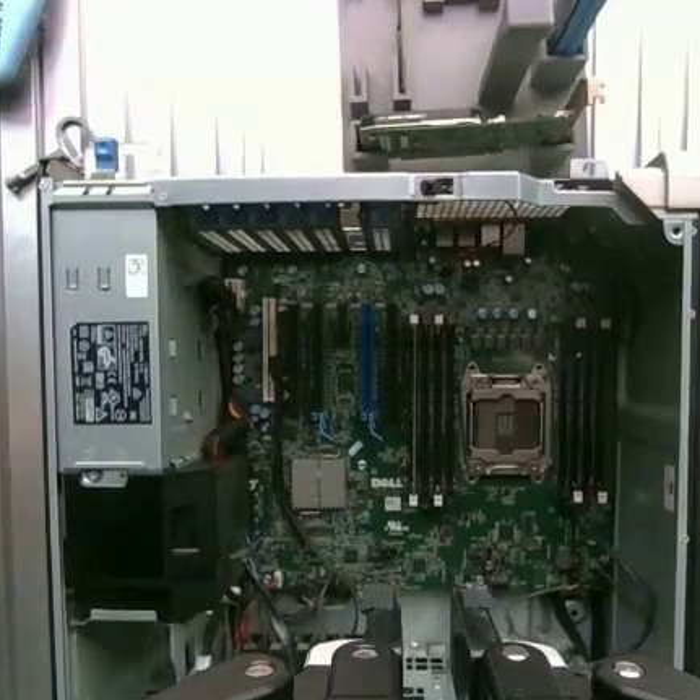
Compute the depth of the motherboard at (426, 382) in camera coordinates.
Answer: Its depth is about 53.3 centimeters.
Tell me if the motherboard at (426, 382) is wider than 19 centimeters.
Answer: Yes.
